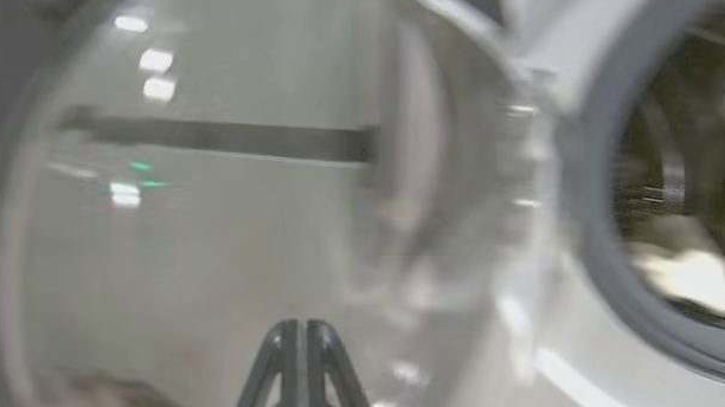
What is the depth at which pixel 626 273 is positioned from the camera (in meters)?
0.50

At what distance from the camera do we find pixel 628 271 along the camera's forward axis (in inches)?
19.54

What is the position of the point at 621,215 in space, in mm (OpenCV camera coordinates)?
(209, 12, 496)

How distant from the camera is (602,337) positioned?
0.52 metres

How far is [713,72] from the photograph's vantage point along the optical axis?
46.7 cm

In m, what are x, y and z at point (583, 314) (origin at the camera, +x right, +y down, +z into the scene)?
(0.190, 0.098, 0.519)

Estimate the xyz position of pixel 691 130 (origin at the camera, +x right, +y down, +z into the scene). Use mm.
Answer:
(261, -57, 493)

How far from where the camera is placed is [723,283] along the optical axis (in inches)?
19.95

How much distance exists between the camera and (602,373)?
52.1 centimetres

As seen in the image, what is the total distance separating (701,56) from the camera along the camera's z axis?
18.20 inches

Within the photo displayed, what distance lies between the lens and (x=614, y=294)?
508 millimetres

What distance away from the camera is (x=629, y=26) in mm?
429
